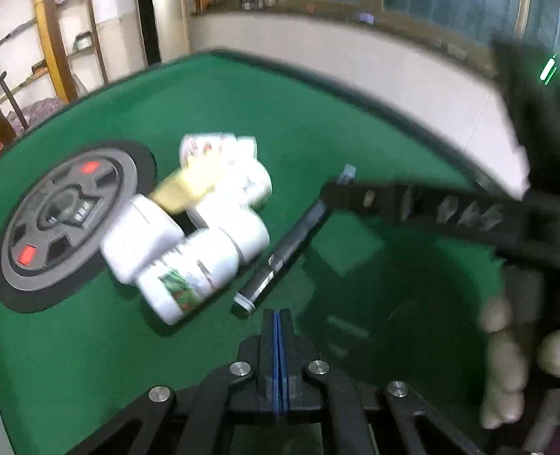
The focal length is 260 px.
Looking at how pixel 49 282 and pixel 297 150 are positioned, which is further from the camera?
pixel 297 150

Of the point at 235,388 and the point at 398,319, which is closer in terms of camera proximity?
the point at 235,388

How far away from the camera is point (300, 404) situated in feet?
0.208

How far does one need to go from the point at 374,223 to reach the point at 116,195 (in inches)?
9.21

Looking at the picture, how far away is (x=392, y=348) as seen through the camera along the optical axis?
0.138 m

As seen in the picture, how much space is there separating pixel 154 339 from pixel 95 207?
148mm

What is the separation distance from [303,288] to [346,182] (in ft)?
0.235

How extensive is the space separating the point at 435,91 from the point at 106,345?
1.108 meters

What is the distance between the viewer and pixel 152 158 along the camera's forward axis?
0.806 feet

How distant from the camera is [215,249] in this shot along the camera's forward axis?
14.1 cm

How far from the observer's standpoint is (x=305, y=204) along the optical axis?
0.689 feet

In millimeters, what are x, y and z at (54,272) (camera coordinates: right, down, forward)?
(-190, 33, 153)

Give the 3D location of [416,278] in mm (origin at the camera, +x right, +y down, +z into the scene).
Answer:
(103, 36, 171)

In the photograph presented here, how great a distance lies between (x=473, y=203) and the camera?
0.225ft

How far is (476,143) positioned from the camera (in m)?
0.723

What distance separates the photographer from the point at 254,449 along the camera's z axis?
3.88 inches

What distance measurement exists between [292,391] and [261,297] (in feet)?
0.300

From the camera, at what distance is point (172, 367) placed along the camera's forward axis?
124 millimetres

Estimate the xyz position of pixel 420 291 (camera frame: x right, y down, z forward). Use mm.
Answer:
(104, 45, 165)

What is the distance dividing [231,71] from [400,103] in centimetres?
77.0

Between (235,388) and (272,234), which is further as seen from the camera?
(272,234)

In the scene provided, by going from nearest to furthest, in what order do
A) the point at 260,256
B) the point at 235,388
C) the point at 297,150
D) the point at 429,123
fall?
the point at 235,388
the point at 260,256
the point at 297,150
the point at 429,123

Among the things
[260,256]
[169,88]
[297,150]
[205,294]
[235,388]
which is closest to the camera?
[235,388]
